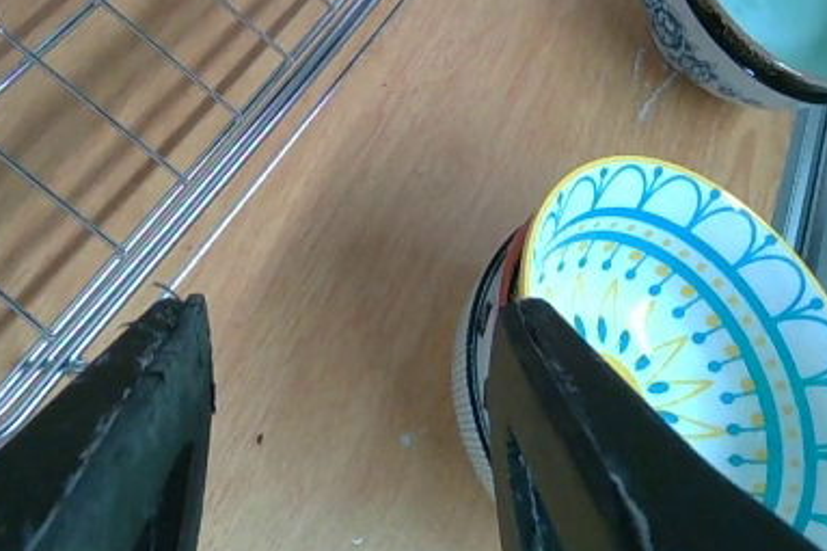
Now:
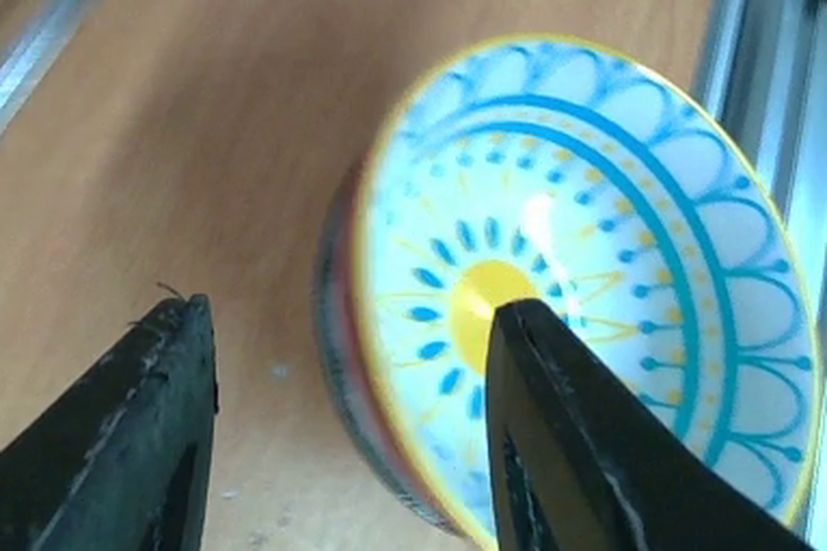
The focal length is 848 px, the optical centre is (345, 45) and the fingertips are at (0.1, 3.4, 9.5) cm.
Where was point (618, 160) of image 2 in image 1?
[710, 279]
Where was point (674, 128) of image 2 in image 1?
[758, 253]
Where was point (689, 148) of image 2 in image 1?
[771, 271]
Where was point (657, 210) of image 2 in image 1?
[742, 325]
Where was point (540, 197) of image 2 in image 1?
[643, 306]
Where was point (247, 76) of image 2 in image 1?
[396, 187]
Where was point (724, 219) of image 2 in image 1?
[801, 335]
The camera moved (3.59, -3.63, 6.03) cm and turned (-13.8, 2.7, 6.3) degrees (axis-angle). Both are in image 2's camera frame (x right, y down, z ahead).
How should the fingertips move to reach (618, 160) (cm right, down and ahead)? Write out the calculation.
Match in image 1: (710, 279)
Lens distortion: small
With the camera's turn undone = (710, 279) rotated by (13.8, -2.7, -6.3) degrees = (665, 30)
Parallax in y = 30 − 160 = -130 px
Pixels from centre = 30 − 45 = -15 px
Depth = (focal length × move down − pixels from centre × move ahead) ÷ parallax = (848 × (-3.63) − (-15) × 6.03) ÷ (-130) = (-3078.24 − (-90.45)) ÷ (-130) = -2987.79 ÷ (-130) = 23.0 cm
Right of the camera = (x − centre x) × depth ÷ focal length = (618 − 345) × 23.0 ÷ 848 = 7.4 cm
Down from the camera = (y − centre y) × depth ÷ focal length = (160 − 45) × 23.0 ÷ 848 = 3.1 cm
Offset = (right, down, depth) − fingertips = (7.4, 3.1, 23.0) − (0.1, 3.4, 9.5) = (7.3, -0.3, 13.5) cm
Between the fingers? no
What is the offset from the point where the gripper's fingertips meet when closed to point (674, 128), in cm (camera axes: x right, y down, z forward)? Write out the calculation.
Match in image 1: (758, 253)
Lens distortion: small
With the camera's turn undone = (758, 253) rotated by (13.8, -2.7, -6.3) degrees = (709, 1)
Parallax in y = 1 − 128 = -127 px
Pixels from centre = 1 − 45 = -44 px
Depth = (focal length × move down − pixels from centre × move ahead) ÷ parallax = (848 × (-3.63) − (-44) × 6.03) ÷ (-127) = (-3078.24 − (-265.32)) ÷ (-127) = -2812.92 ÷ (-127) = 22.1 cm
Right of the camera = (x − centre x) × depth ÷ focal length = (674 − 345) × 22.1 ÷ 848 = 8.6 cm
Down from the camera = (y − centre y) × depth ÷ focal length = (128 − 45) × 22.1 ÷ 848 = 2.2 cm
Offset = (right, down, depth) − fingertips = (8.6, 2.2, 22.1) − (0.1, 3.4, 9.5) = (8.5, -1.2, 12.6) cm
Between the fingers? no
